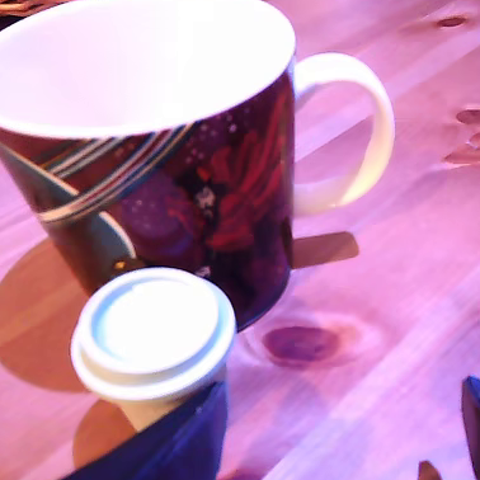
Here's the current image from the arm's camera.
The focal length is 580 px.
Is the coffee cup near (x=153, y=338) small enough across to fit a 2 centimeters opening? no
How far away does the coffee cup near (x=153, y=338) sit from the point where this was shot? about 12.5 centimeters
